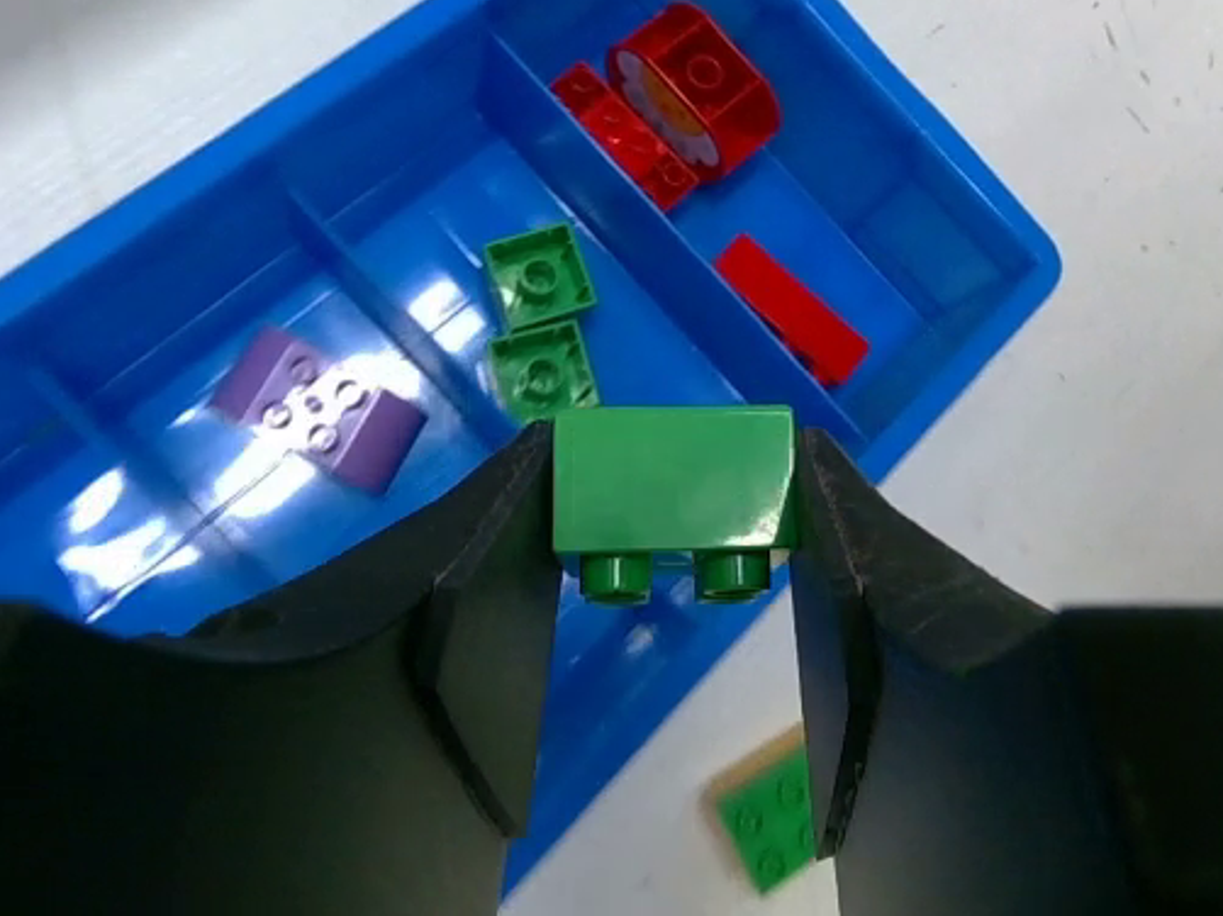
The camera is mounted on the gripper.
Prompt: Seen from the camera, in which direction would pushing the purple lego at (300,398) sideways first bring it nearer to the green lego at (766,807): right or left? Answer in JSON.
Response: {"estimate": "right"}

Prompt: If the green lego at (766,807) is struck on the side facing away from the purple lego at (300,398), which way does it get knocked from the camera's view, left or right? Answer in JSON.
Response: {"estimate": "left"}

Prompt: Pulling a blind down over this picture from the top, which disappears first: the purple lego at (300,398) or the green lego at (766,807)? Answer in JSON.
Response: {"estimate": "the purple lego"}

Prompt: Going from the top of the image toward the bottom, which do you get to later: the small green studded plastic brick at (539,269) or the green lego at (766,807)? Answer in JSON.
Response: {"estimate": "the green lego"}

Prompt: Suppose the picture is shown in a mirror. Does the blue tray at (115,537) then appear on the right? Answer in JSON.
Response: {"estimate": "yes"}

